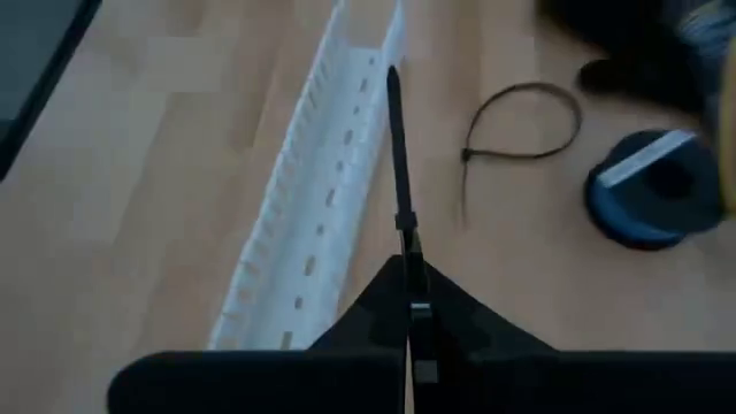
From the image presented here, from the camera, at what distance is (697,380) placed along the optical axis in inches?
1.40

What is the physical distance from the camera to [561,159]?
0.26 meters

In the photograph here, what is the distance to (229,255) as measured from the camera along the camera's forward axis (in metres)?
0.26

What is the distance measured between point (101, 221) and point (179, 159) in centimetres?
7.3

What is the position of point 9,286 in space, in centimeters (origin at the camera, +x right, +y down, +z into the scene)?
(-26.1, 5.7, 26.6)

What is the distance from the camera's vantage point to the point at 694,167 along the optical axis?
8.49 inches

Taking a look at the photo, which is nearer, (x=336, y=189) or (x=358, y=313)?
(x=358, y=313)

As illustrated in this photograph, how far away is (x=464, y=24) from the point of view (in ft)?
1.05

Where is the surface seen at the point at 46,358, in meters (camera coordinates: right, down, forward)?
(-0.215, 0.099, 0.244)

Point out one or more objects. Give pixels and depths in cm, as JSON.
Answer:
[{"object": "looped black ziptie", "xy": [520, 120], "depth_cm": 28.0}]

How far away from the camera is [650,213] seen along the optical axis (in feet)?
0.69

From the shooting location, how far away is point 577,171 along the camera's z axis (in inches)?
10.21

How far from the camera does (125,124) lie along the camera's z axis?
314mm

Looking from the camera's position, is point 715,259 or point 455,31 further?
point 455,31

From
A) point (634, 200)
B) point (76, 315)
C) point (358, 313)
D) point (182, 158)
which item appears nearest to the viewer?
point (358, 313)

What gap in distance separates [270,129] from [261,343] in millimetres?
161

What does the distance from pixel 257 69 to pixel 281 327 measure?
218mm

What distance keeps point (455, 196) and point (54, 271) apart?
0.29 metres
